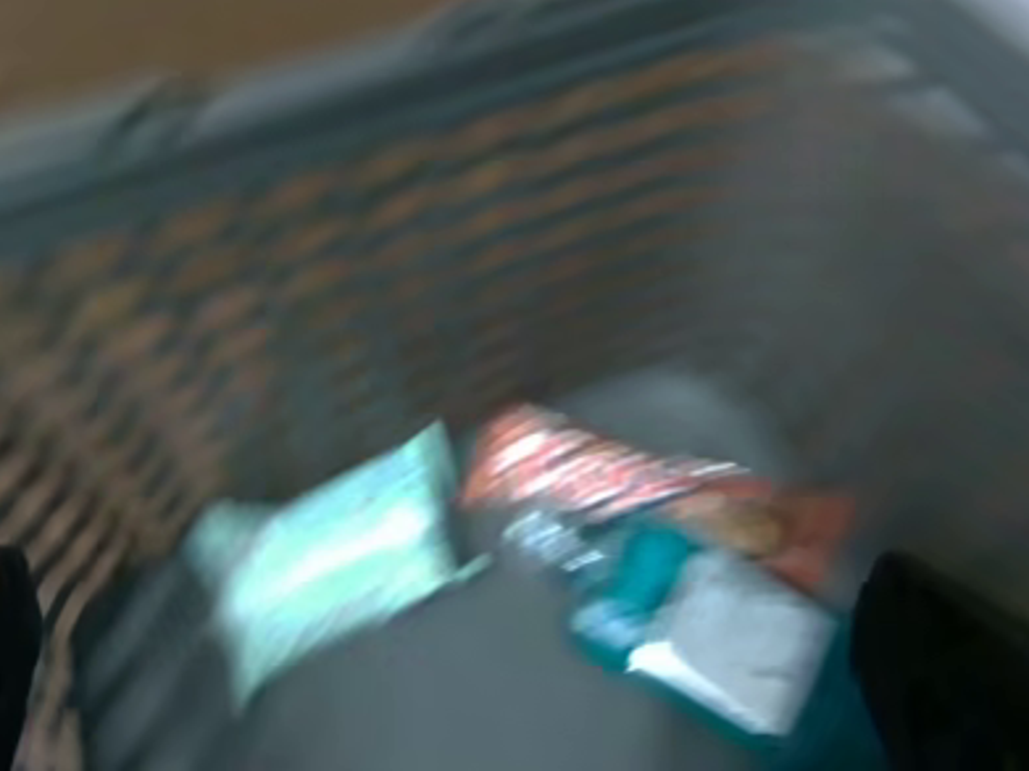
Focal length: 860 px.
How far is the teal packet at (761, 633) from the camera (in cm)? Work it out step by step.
Real size ≈ 6.9 cm
Endpoints: (709, 719), (790, 586)
Size in the image = √((790 - 709)² + (719 - 586)²) = 156 px
Depth = focal length · real size / size in the image = 860 · 6.9 / 156 = 38.0 cm
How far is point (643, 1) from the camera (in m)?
0.30
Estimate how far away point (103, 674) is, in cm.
39.5
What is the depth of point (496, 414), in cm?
45.2
